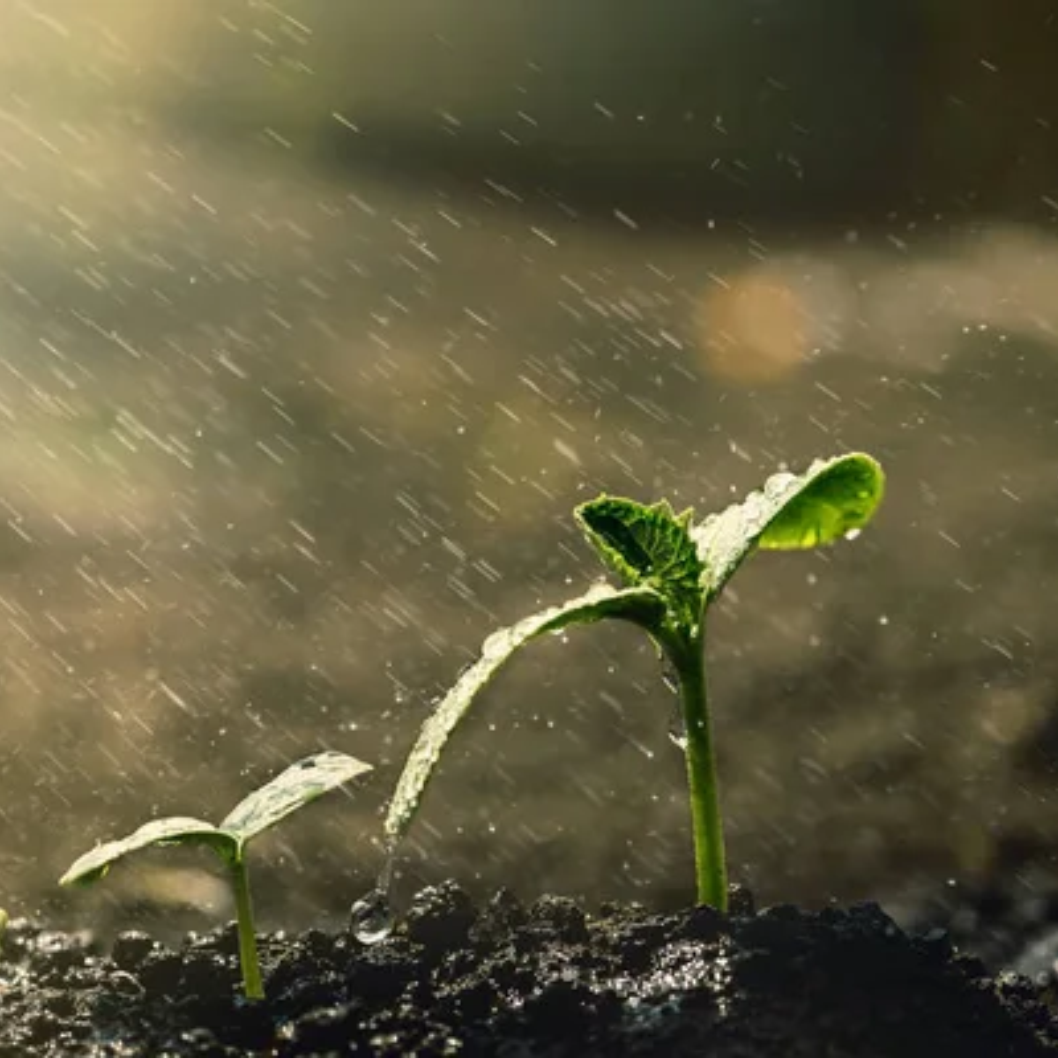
Question: length the tiny sprout located at 670,617 please
Use a full sentence.
Answer: Measured end to end, the tiny sprout located at 670,617 is approximately 3.1 inches.

Question: The length of the green leaf located at 488,670 is what? Use a full sentence.
Answer: The estimate for the length of the green leaf located at 488,670 is 1.6 inches.

Question: Give me the width of the tiny sprout located at 670,617, please. Use a full sentence.
Answer: A grasp on the tiny sprout located at 670,617 requires a jaw opening of about 2.1 inches.

Question: Distance between the green leaf located at 488,670 and the plant stem located at 702,773 please
Use a full sentence.
Answer: The estimated distance from the plant stem located at 702,773 to the green leaf located at 488,670 is 1.7 inches.

Question: What's the biggest dimension of the plant stem located at 702,773? Use a full sentence.
Answer: In the real world, the longest dimension of the plant stem located at 702,773 is about 1.4 inches.

